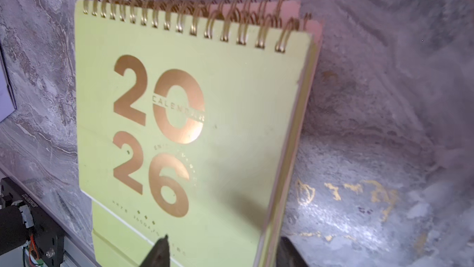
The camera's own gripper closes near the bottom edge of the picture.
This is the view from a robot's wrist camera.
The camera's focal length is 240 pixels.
| gripper line to the spiral binding, vertical (wrist cam) | 0.08 meters up |
| jaw tips to the spiral binding forward along the gripper's axis | 0.09 meters |
| sideways move to the spiral binding | 0.06 meters left |
